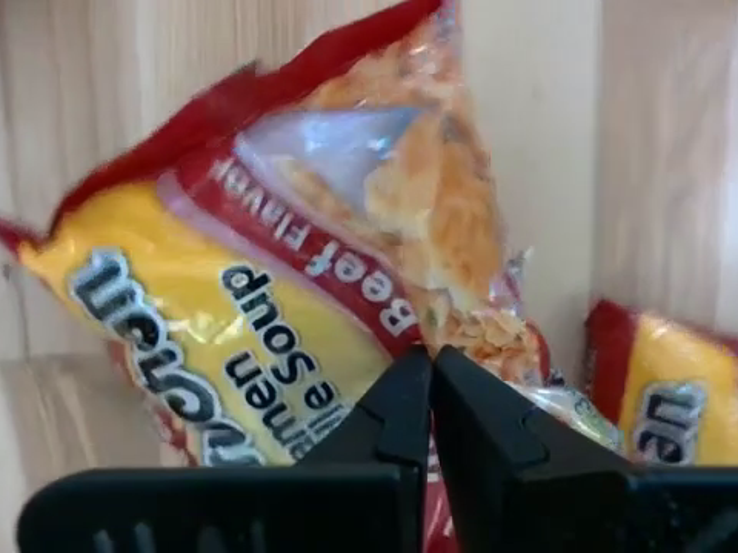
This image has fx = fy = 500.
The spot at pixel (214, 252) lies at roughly 102 mm from the camera.
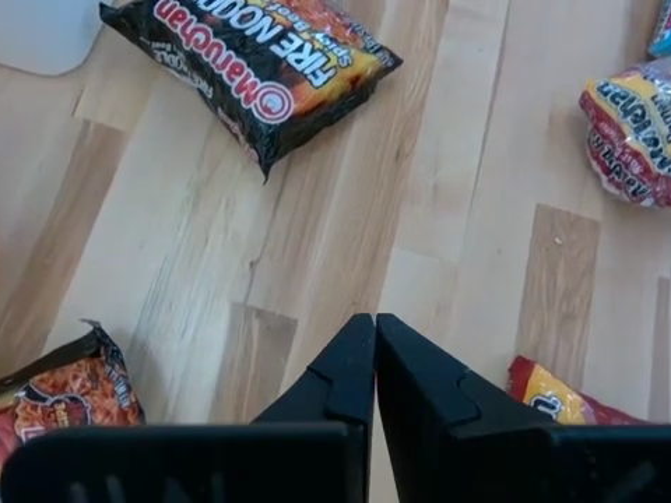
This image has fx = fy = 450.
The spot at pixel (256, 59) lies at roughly 248 mm from the camera.
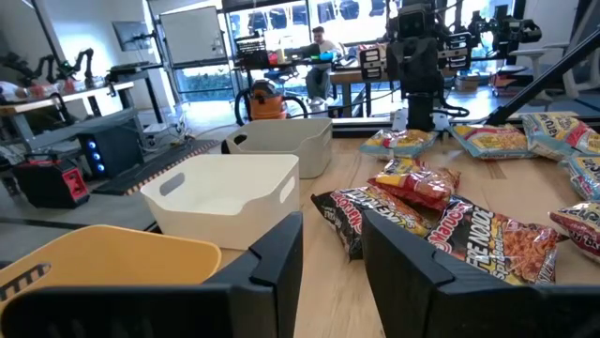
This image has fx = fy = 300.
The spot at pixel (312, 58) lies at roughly 3232 mm from the camera.
